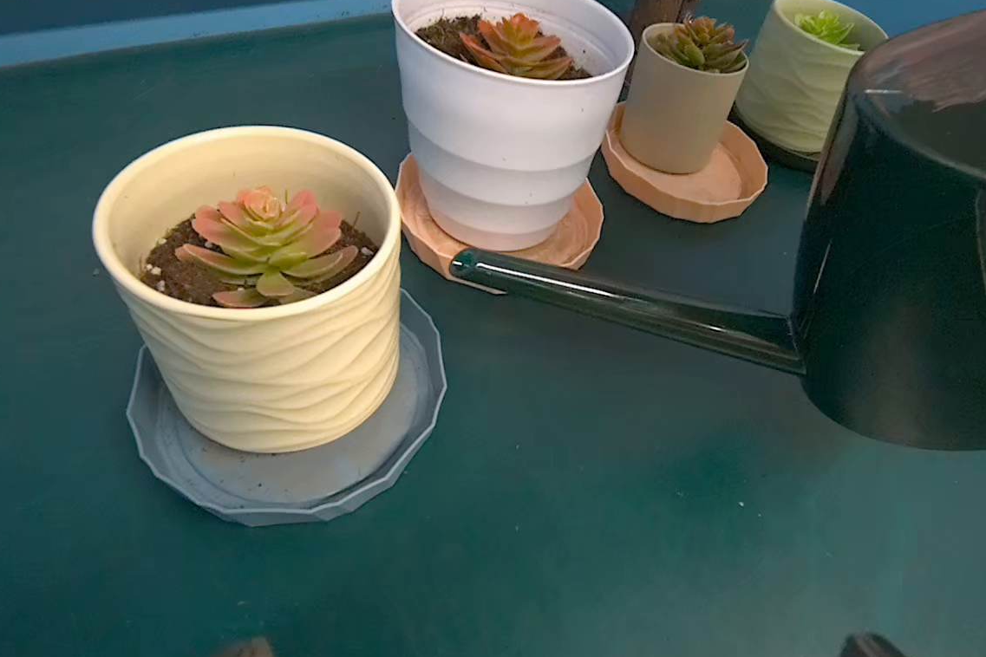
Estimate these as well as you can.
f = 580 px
What planar nudge makes the fingers point straight at the succulent near 264,244 in centimeters? -> Left: 11.8cm, up: 0.4cm.
Within 4cm, is the end effector aimed at the tan pot near 681,114? Return a boolean. -> False
Is the succulent near 264,244 beyond where the jaws end up after a 8cm advance along their pointing direction? Return a boolean. -> True
Gripper tips nearest to the cream pot near 269,348 or the peach saucer near 434,244? -> The cream pot.
By how much should the gripper move forward to bring its tips level with the white pot near 503,158 in centimeters? -> 24.3cm.
Before approaching the white pot near 503,158, how far must I move horizontally and vertically to be lined up in centimeters? -> Left: 3.0cm, up: 1.5cm.
Is the grey saucer near 277,491 right of the gripper or left of it? -> Left.
